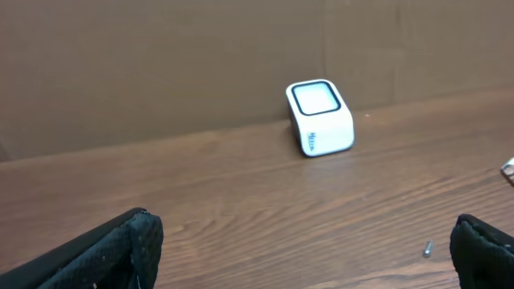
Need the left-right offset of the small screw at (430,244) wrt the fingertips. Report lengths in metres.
0.142 to the right
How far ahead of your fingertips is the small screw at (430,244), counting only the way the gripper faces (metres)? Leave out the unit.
0.174
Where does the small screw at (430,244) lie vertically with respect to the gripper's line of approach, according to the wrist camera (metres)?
0.204 down
